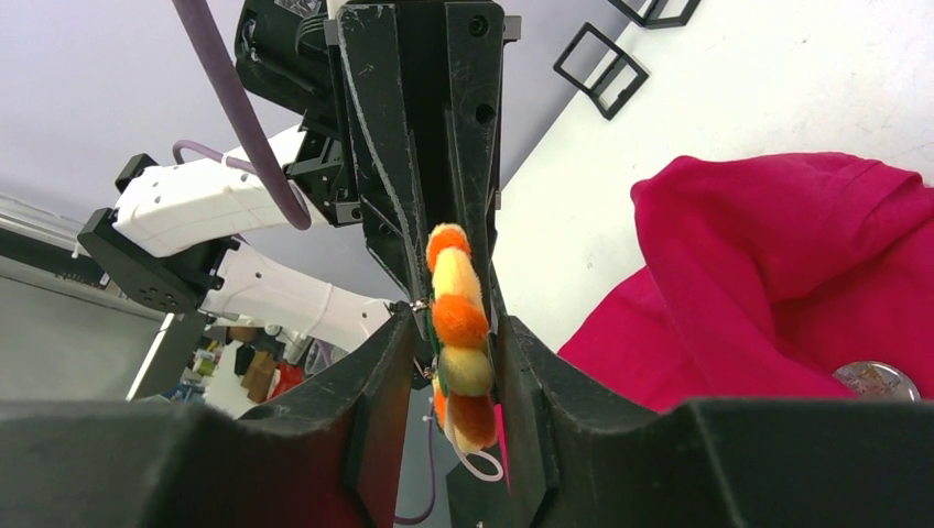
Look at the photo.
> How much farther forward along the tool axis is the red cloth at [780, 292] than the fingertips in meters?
Moving straight along its axis, the tool tip reaches the level of the red cloth after 0.095m.
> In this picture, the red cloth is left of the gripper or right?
The red cloth is positioned to the gripper's right.
